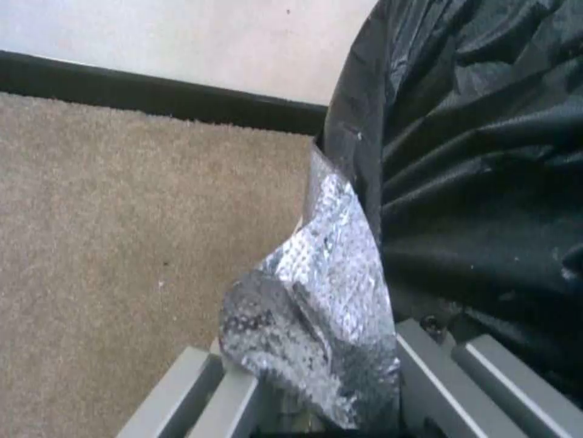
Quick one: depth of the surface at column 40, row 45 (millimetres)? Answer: 398 millimetres.
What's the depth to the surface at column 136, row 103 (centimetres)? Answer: 46.9 centimetres.
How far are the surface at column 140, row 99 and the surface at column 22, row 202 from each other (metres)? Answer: 0.188 metres.
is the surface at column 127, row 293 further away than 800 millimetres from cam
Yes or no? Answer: No.
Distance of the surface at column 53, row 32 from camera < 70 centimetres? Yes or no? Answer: Yes.
